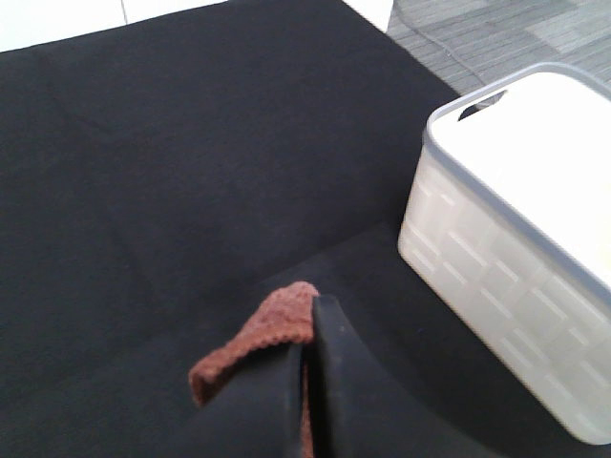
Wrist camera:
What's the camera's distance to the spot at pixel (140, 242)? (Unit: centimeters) Approx. 60.6 cm
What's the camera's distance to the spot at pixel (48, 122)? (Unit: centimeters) Approx. 72.9 cm
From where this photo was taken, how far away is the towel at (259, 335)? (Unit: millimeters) Approx. 95 mm
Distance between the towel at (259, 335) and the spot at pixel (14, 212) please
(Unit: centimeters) Approx. 64.6 cm
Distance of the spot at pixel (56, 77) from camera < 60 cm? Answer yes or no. No
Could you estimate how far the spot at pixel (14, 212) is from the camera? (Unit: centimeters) Approx. 62.4 cm
